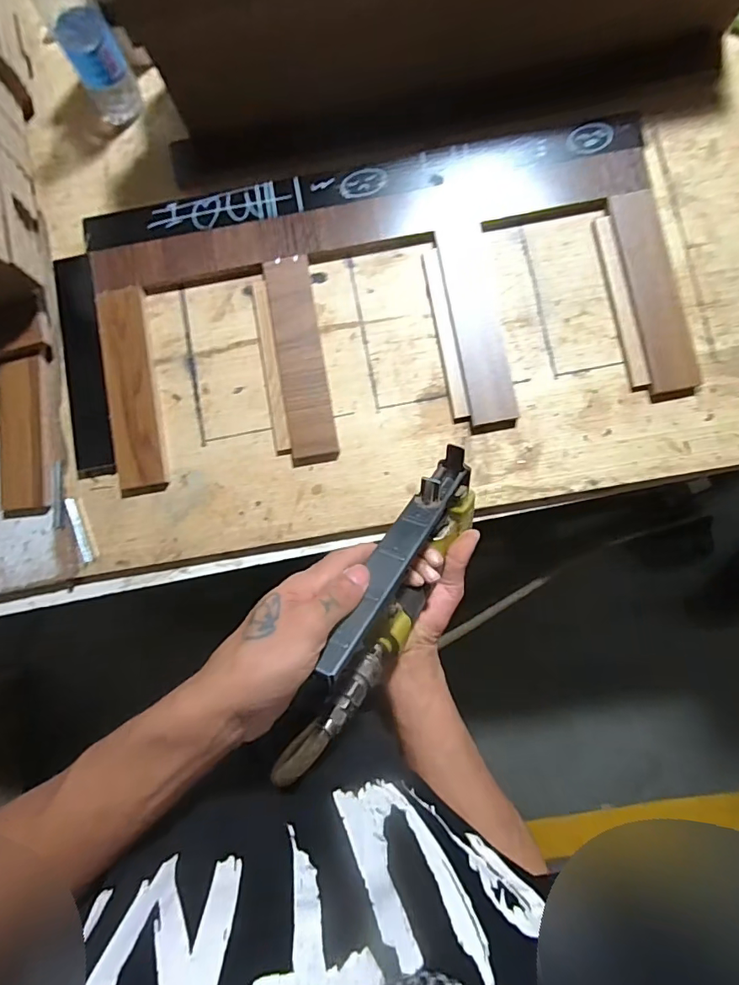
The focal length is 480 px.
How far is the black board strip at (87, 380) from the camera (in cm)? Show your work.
Edge pixels: (71, 258), (96, 477)
Physical span ≈ 29.6 cm
Apparent span = √((96 − 71)² + (477 − 258)²) = 220 px
Distance from the camera = focal length × physical span / apparent span = 480 × 29.6 / 220 = 64.6 cm
